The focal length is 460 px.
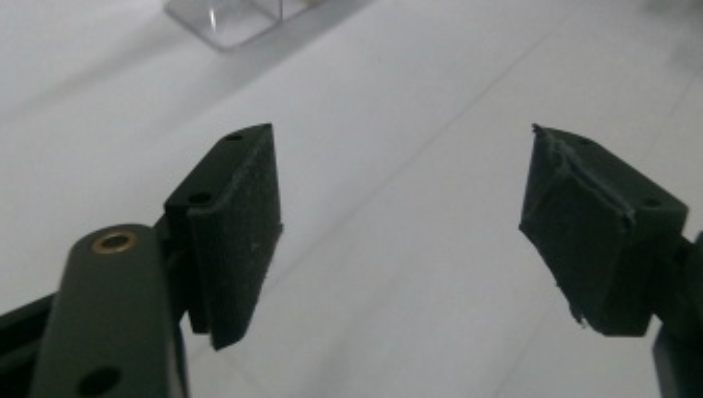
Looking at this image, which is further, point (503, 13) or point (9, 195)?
point (503, 13)

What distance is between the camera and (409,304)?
18.5 centimetres

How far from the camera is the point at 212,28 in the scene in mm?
247

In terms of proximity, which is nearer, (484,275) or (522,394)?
(522,394)

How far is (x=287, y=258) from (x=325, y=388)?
2.14 inches

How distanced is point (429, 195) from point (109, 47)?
0.620 ft

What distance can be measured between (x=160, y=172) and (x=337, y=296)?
9.9cm

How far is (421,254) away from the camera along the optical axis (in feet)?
0.65

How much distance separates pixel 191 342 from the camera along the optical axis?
0.17m

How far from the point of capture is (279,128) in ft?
0.75

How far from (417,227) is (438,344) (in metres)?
0.05

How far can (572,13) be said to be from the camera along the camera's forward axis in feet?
1.03

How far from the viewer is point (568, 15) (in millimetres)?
313

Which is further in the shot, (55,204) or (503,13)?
(503,13)

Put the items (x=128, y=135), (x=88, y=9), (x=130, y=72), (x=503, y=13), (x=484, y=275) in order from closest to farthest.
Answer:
(x=484, y=275) → (x=128, y=135) → (x=130, y=72) → (x=88, y=9) → (x=503, y=13)

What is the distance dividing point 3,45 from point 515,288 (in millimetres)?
283

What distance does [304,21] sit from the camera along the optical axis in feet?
0.91

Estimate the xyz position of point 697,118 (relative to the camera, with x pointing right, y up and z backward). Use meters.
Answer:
(0.213, 0.049, -0.267)

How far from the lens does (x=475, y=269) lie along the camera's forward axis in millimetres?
196

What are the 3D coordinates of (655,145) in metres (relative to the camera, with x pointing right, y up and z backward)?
(0.174, 0.030, -0.250)

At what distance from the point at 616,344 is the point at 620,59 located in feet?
0.65

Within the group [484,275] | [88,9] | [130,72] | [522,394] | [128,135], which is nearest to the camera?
[522,394]

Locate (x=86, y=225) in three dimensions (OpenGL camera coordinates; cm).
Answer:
(-10.9, -1.1, -19.2)
